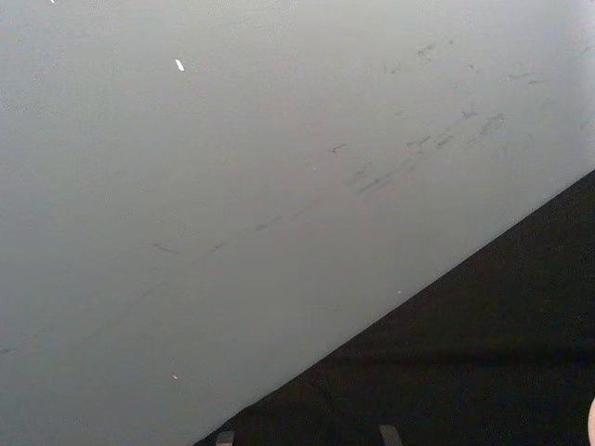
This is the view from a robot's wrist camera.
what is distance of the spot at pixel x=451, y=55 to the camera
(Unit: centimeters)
About 45.3 centimeters
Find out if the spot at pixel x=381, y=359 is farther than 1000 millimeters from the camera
No
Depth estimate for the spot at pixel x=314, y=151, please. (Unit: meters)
About 0.410 meters
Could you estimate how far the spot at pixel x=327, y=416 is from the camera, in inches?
About 14.6 inches
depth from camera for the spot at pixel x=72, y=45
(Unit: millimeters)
About 317 millimeters
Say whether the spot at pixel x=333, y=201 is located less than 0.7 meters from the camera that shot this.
Yes
